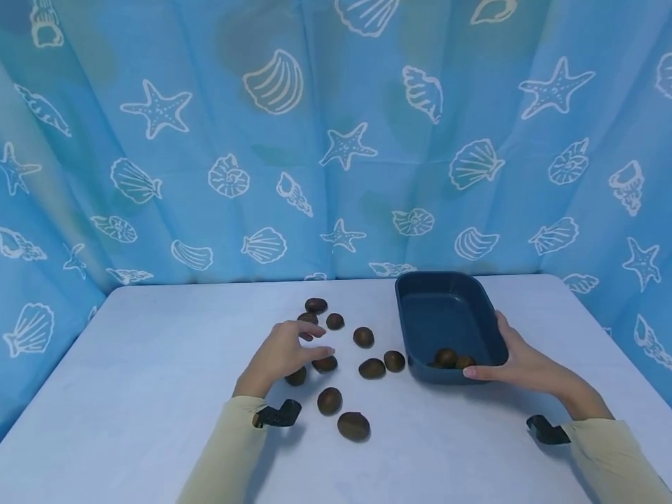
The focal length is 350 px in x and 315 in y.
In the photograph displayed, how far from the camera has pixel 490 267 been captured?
2.536 ft

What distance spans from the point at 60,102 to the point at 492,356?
824 mm

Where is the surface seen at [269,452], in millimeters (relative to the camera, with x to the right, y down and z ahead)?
(-93, 314, 485)

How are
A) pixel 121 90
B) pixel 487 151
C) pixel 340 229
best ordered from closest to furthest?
1. pixel 121 90
2. pixel 487 151
3. pixel 340 229

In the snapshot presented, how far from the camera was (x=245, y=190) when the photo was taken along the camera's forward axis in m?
0.64

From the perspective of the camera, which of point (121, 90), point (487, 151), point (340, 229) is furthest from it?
point (340, 229)

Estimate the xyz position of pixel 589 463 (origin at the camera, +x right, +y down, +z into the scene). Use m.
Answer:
(0.299, 0.276, 0.418)

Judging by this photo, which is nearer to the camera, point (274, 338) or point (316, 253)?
point (274, 338)

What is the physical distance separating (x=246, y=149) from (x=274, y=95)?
11.7 cm

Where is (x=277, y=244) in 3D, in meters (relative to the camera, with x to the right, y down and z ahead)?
(-0.125, -0.017, 0.732)

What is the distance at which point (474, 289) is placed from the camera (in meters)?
0.67

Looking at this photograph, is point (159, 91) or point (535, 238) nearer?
point (159, 91)

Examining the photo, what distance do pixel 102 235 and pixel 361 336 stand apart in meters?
0.57

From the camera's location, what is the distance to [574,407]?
0.46 metres

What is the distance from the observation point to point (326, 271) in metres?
0.77

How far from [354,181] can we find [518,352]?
403mm

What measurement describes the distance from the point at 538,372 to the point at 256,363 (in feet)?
1.26

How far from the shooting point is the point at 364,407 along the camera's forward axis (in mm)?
536

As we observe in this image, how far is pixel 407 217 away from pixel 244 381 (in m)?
0.43

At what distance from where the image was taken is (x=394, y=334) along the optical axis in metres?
0.66

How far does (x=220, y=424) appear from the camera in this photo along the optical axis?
1.373 feet

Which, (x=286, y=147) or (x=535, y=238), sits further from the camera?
(x=535, y=238)

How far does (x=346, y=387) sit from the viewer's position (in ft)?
1.85
